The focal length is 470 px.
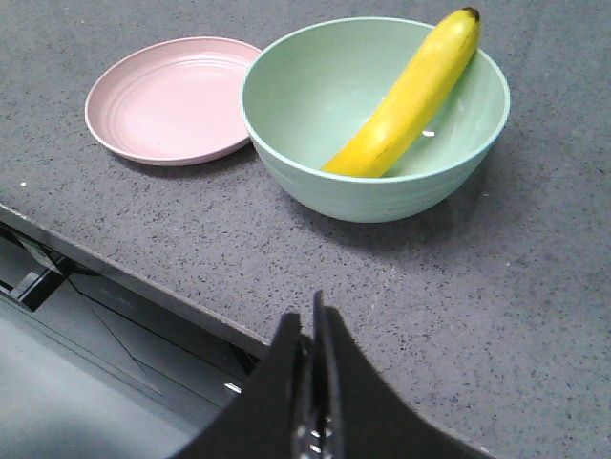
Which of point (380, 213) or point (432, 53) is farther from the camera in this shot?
point (432, 53)

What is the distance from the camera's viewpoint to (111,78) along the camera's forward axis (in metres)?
0.498

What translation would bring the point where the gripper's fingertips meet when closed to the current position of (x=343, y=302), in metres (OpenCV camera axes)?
(0.027, 0.030, 0.227)

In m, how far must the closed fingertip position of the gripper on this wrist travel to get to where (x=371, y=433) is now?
0.051

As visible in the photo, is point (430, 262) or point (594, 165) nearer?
point (430, 262)

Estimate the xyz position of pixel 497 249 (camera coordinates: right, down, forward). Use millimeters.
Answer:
(151, 24, 366)

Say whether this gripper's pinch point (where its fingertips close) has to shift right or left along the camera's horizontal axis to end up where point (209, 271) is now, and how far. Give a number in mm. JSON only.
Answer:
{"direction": "left", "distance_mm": 75}

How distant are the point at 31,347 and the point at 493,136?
52.81 inches

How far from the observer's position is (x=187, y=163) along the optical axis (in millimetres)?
420

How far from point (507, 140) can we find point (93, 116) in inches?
15.59

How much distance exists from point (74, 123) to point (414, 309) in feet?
1.265

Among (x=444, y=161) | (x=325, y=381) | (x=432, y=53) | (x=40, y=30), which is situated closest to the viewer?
(x=325, y=381)

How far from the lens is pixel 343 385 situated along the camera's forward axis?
0.261 ft

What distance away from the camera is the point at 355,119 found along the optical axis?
17.46 inches

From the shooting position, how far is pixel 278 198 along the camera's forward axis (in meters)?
0.411

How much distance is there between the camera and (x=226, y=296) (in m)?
0.351

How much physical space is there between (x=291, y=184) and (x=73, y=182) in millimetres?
230

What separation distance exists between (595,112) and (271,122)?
1.051 ft

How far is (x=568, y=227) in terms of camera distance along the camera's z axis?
1.237ft

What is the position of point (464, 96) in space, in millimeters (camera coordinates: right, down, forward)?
(133, -100, 387)

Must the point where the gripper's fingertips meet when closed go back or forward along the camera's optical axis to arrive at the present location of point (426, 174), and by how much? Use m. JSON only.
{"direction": "forward", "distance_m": 0.171}

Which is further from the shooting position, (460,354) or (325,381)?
(460,354)

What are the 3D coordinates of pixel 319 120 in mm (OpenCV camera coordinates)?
(15, -91, 434)

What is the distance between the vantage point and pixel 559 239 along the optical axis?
0.370m

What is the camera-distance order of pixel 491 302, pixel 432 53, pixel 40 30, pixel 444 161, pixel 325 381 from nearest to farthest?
1. pixel 325 381
2. pixel 491 302
3. pixel 432 53
4. pixel 444 161
5. pixel 40 30

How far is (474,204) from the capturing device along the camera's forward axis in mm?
396

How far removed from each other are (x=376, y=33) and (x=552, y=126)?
193mm
